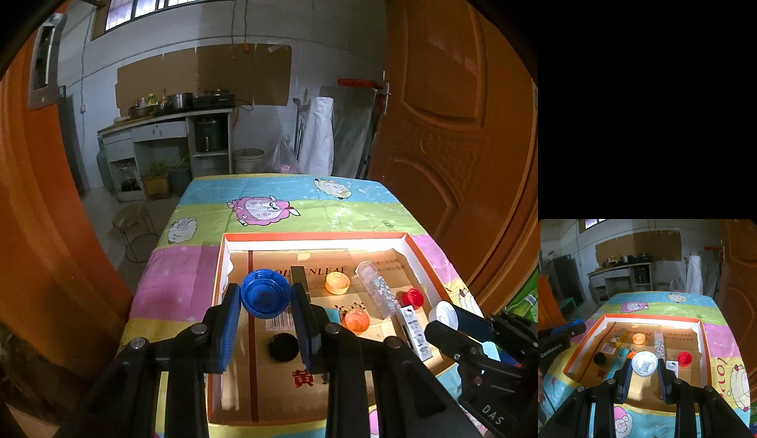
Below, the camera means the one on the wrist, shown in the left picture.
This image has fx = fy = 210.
Prompt: From the orange cap seen at <356, 320>, how far is the blue bottle cap seen at <265, 293>?
Response: 0.133 m.

Prompt: Find the distance between the orange-rimmed cardboard tray seen at <221, 266> and the camera.
Response: 0.242 m.

Prompt: Report the depth value at the kitchen counter seen at <161, 121>.
Response: 1.260 m.

Prompt: Of the orange cap seen at <356, 320> and the blue bottle cap seen at <265, 293>, which is a longer way from the camera?
Response: The orange cap.

Prompt: How far does the red cap seen at <410, 297> lie from the point of view of this shot?
Response: 0.213 m.

